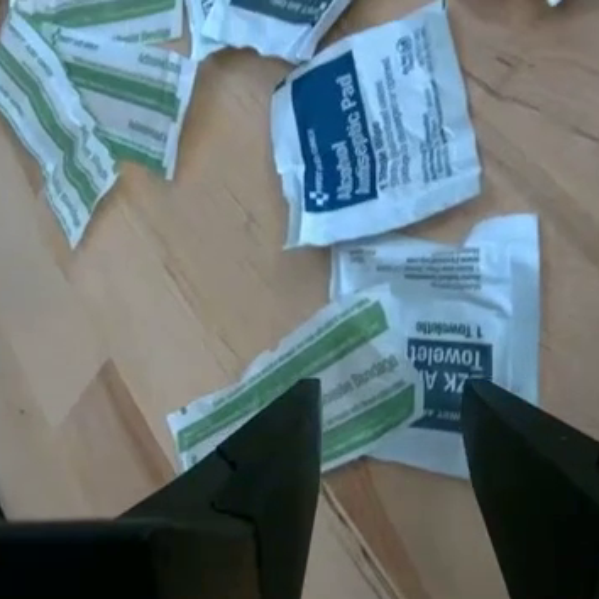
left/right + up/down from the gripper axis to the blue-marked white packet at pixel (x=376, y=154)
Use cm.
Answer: 0.4 to the left, 4.3 up
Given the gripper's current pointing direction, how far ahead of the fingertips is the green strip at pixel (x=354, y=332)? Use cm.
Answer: 2.6
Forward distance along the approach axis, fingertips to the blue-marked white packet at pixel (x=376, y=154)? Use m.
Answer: 0.036
